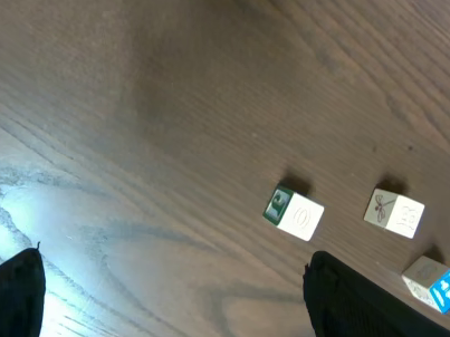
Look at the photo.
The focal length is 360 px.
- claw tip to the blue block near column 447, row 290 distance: 13.2 in.
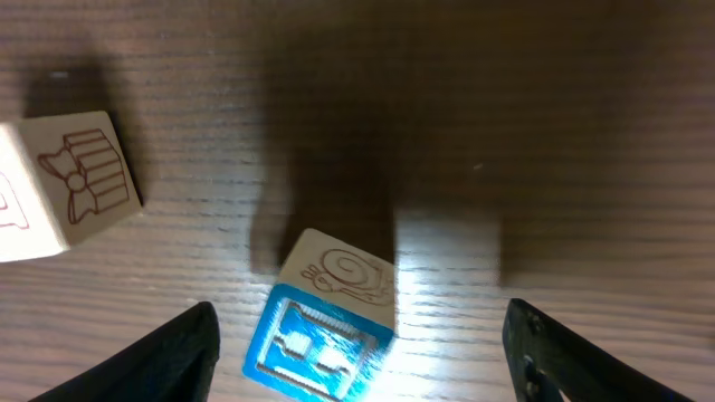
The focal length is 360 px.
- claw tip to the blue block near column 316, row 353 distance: 0.6 in.
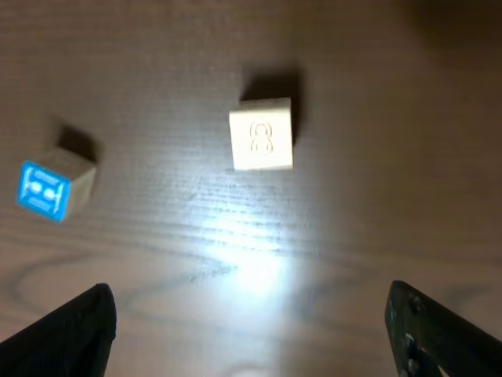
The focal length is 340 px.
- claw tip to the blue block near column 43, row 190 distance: 6.2 in.
